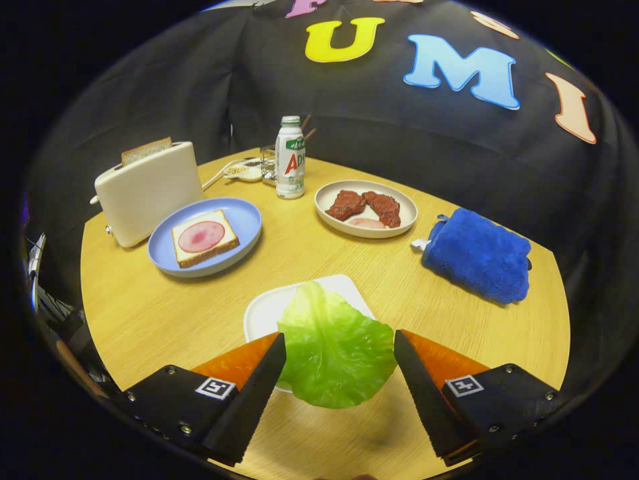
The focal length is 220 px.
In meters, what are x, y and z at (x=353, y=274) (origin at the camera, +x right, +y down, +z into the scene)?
(0.047, 0.056, 0.305)

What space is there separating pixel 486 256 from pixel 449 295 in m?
0.09

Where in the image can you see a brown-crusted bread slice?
(146, 151)

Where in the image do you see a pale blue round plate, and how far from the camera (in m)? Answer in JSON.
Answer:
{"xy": [243, 220], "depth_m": 0.378}

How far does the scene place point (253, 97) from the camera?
2.421 feet

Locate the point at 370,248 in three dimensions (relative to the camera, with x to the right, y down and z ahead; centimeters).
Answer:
(8.4, 1.6, 35.3)

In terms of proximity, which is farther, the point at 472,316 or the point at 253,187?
the point at 253,187

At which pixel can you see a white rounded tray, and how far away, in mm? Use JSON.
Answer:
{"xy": [263, 310], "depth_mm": 230}

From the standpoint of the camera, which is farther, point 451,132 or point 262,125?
point 262,125

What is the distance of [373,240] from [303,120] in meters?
0.63

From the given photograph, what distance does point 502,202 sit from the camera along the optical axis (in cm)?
47.2

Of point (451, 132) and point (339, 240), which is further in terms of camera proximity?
point (451, 132)

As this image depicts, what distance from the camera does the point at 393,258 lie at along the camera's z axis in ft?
1.09

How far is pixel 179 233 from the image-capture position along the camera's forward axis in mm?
326

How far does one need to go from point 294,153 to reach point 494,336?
1.625ft

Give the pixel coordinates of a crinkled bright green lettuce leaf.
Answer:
(335, 353)

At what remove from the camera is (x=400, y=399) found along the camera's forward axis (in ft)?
0.49

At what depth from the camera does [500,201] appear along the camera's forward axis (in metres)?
0.48

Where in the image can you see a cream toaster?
(147, 193)

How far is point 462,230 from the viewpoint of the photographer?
0.28m

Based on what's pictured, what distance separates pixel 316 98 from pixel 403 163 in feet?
1.34

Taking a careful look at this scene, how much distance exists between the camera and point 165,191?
0.34 metres

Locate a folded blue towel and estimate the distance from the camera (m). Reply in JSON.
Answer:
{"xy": [476, 255], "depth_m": 0.257}
